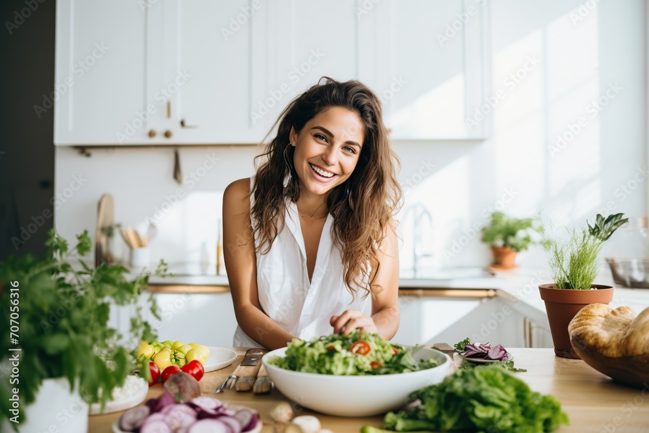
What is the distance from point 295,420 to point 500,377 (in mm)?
300

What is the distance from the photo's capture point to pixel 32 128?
3541 millimetres

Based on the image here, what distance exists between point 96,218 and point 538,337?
2.76 metres

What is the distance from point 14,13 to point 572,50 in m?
3.78

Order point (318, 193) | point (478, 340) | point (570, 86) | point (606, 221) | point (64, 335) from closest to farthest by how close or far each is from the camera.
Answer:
point (64, 335)
point (606, 221)
point (318, 193)
point (478, 340)
point (570, 86)

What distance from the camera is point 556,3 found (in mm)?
3131

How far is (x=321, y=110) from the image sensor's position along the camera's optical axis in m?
1.63

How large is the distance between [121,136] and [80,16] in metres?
0.76

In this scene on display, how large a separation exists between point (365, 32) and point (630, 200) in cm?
190

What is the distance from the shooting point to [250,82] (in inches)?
116

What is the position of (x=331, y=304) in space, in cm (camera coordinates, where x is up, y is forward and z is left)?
(-29, 172, -2)

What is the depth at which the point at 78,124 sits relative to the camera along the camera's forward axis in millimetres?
3029

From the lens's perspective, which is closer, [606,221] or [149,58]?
[606,221]

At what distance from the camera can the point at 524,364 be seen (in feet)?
3.78

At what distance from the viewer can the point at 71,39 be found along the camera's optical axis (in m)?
3.03

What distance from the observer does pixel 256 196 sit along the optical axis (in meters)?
1.75

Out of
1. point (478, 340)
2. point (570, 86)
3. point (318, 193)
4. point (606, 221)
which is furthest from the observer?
point (570, 86)

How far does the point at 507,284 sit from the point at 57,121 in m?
2.70

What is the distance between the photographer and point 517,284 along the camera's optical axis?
2627 mm

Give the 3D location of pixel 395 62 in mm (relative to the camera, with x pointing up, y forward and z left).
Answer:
(869, 2889, -402)

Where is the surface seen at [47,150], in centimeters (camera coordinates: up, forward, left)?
(45, 351, 190)

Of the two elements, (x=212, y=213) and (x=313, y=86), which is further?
(x=212, y=213)

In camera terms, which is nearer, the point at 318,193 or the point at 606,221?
the point at 606,221
